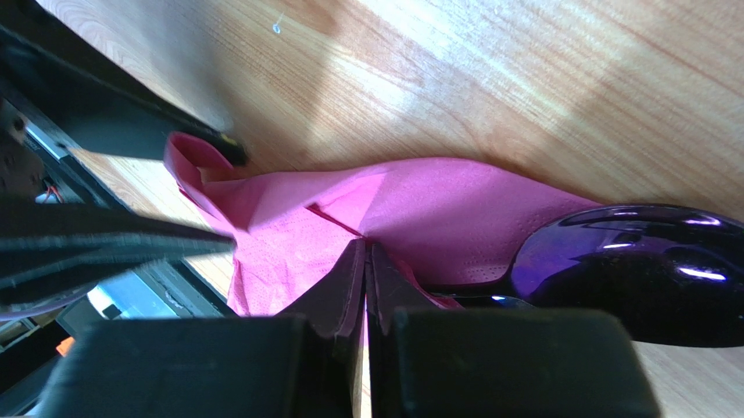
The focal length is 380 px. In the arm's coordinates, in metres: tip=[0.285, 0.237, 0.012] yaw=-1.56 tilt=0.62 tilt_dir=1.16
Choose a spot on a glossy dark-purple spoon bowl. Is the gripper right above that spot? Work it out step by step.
Glossy dark-purple spoon bowl: pixel (637, 270)
Where the gripper would land: (370, 245)
Gap right in the picture ≈ 0.079 m
Gap up in the picture ≈ 0.043 m (measured parallel to the ground, though from here the point appears below the landing spot)
Picture right, in the arm's axes = (cos(yaw), sin(yaw)) = (cos(-1.56), sin(-1.56)) = (0.011, -1.000)
Picture up, in the arm's axes = (-sin(yaw), cos(yaw)) = (1.000, 0.011)
Move = gap right × picture right + gap up × picture up = 0.079 × (0.011, -1.000) + 0.043 × (1.000, 0.011) = (0.044, -0.079) m
New position = tip + move = (0.285, 0.237) + (0.044, -0.079) = (0.329, 0.158) m
Distance to move = √(0.044² + (-0.079)²) = 0.090 m
Lined up (within 0.02 m)? 0.090 ≥ 0.02, so no
